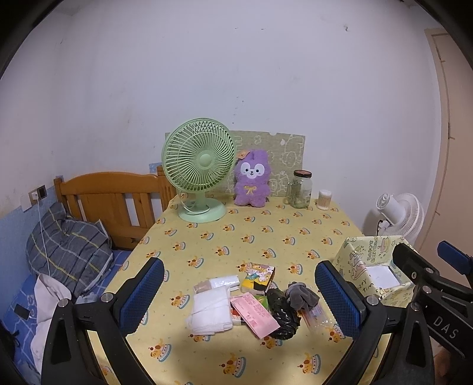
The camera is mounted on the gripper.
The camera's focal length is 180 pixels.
Would the right arm have the shorter reach to the cotton-swab tub @ (324, 200), if arms stood at the photo's left and right edges?
=> Yes.
Turning the camera which way, left or right, would fail to move the paper-wrapped open box @ (375, 272) toward the centre of the frame?
=> Left.
If you moved straight from the lens to each object at the same pace, which trip, to the purple plush or the pink packet @ (256, 314), would be quicker?
=> The pink packet.
